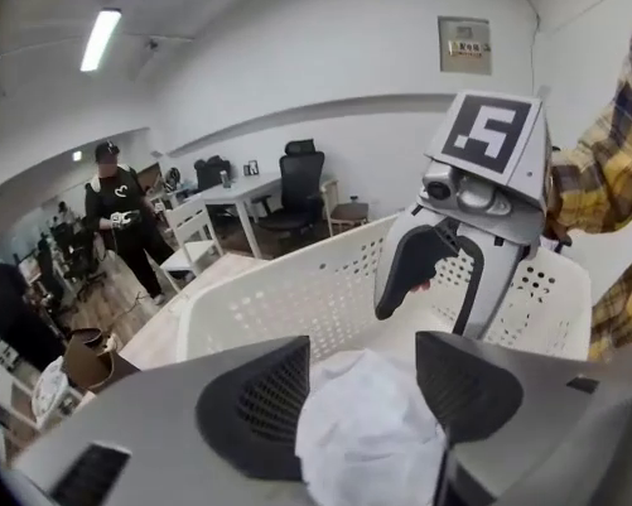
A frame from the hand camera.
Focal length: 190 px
Looking through the camera, the surface at (260, 176) is about 225 centimetres away.
The estimated depth of the surface at (279, 123) from the camera is 191 centimetres.
The camera is separated from the surface at (338, 107) by 156 centimetres.
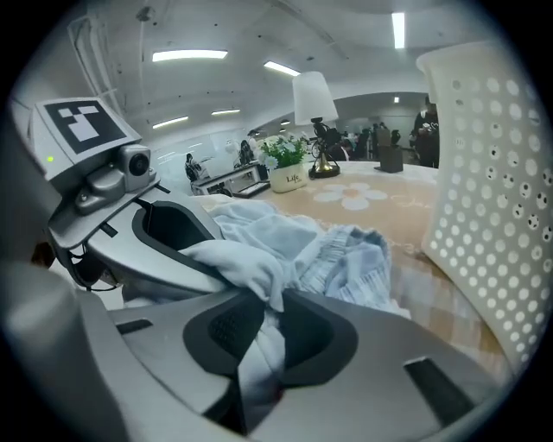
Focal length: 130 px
Looking through the camera, the surface at (212, 110) is about 365 centimetres away.
The estimated depth of the surface at (210, 293) from the camera is 7 centimetres.
The camera is separated from the surface at (246, 187) by 54 centimetres.
